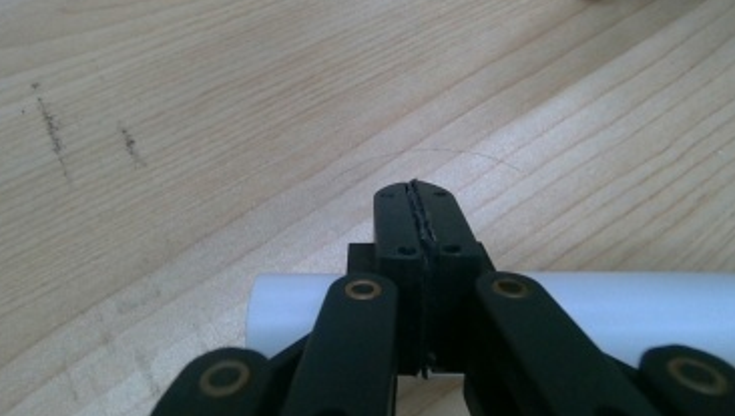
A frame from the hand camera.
**Estimate how far from the lens the white handle @ [641, 318] is. I need it in inches. No need to be exact. Answer in a sentence.**
It's 3 inches away.

**Not the pixel distance, the real one: how far is the spot at [173, 91] from the white handle @ [641, 318]? I need it in inches. No need to be exact. Answer in a sentence.**
I'd say 6 inches.

**which is nearer, the spot at [15, 352] or the spot at [701, 13]
Tell me briefly.**
The spot at [15, 352], by the look of it.

